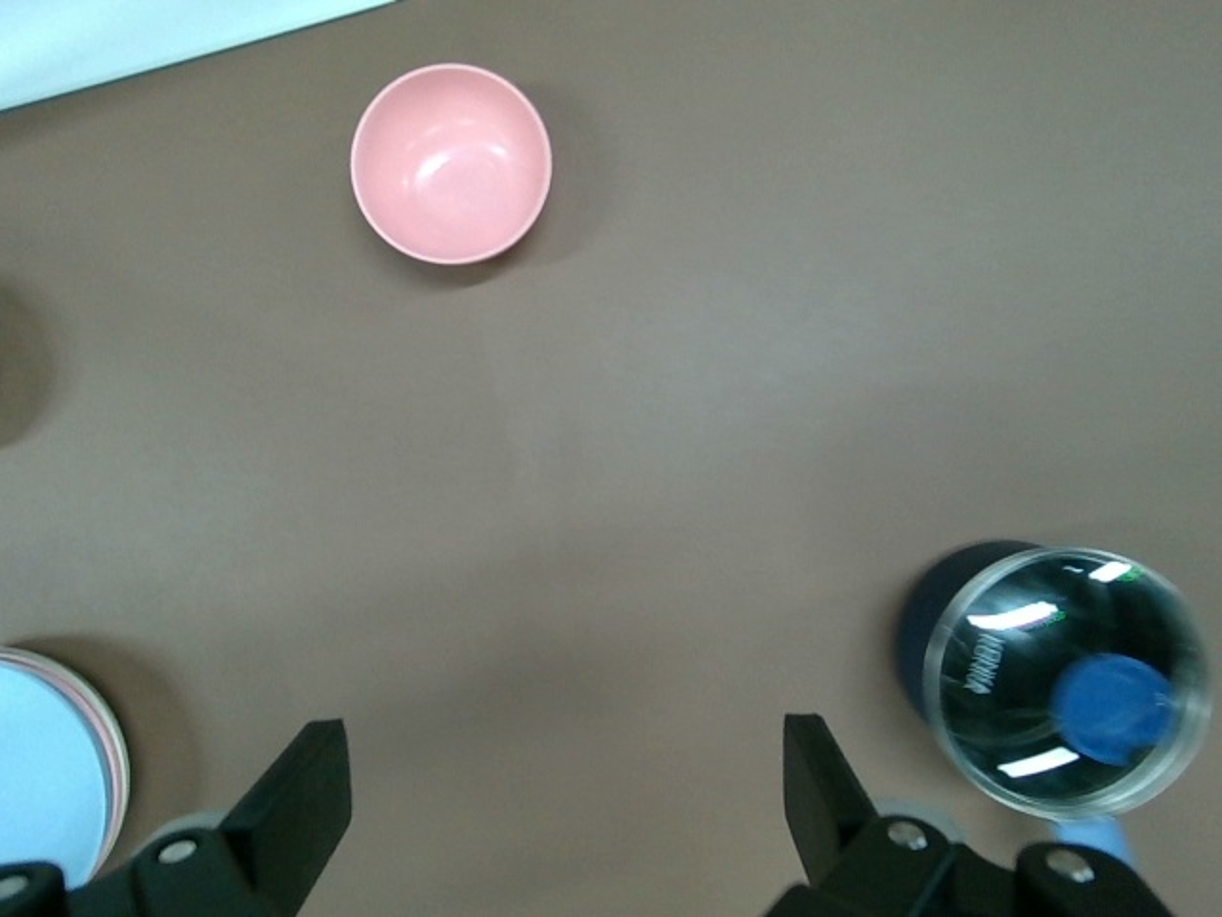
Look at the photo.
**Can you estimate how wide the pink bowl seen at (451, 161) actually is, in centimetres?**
~14.2 cm

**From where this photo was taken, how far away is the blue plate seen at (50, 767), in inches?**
~20.8 in

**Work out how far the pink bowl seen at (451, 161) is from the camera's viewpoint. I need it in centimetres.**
~54.5 cm

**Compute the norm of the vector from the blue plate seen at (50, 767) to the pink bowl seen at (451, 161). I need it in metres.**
~0.528 m

